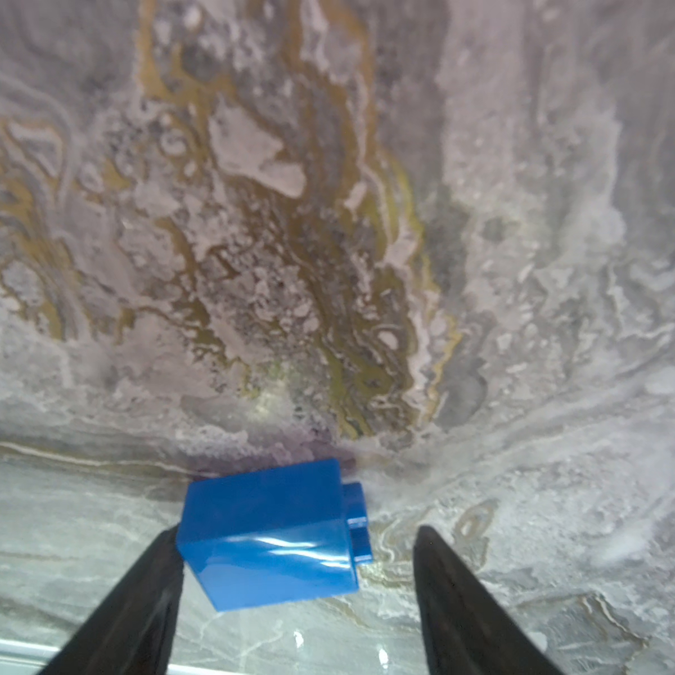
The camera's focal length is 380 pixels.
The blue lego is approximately 43 millimeters in width.
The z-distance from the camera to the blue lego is 84 millimeters.
